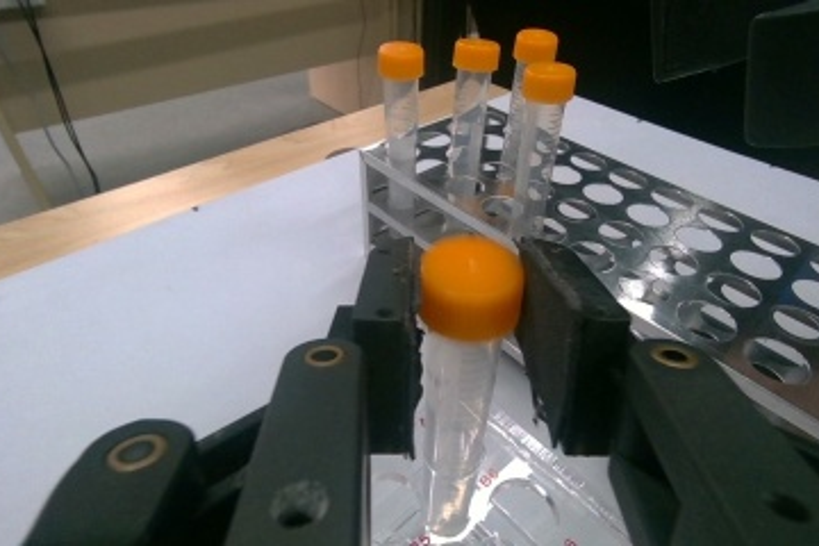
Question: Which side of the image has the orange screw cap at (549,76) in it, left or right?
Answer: Right

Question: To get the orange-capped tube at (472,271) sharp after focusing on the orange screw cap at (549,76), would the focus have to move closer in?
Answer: Yes

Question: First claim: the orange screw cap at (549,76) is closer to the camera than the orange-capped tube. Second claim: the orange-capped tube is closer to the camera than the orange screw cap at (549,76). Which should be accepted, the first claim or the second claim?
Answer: The second claim

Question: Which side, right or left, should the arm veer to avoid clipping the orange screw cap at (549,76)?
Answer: Left

